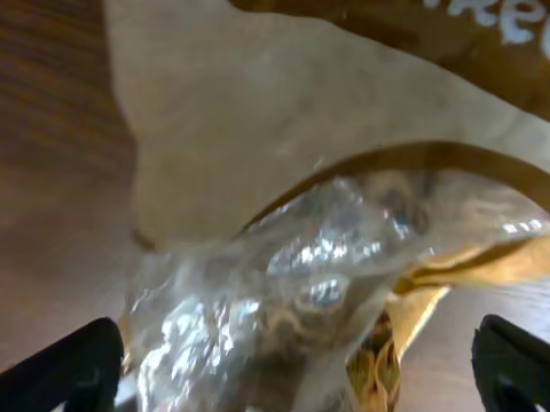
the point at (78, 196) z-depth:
13.4 cm
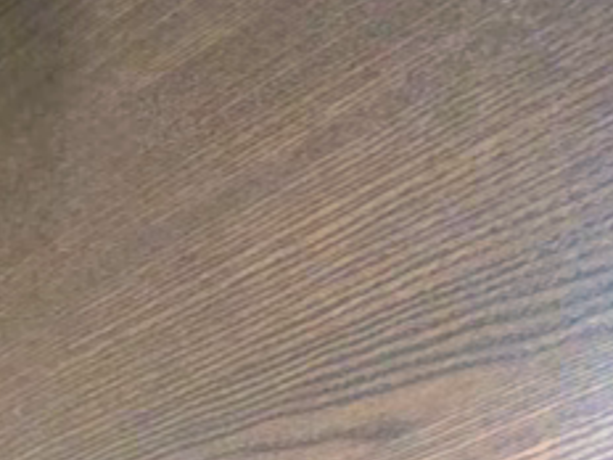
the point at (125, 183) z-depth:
28.0 cm
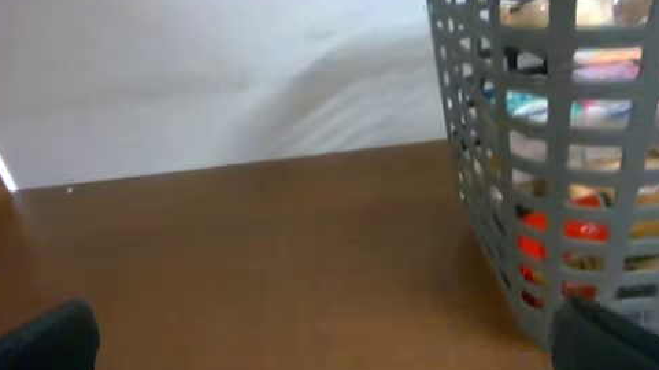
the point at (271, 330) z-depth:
36.3 cm
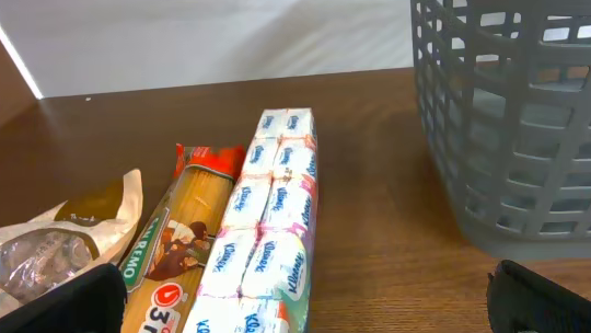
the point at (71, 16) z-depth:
57.7 cm
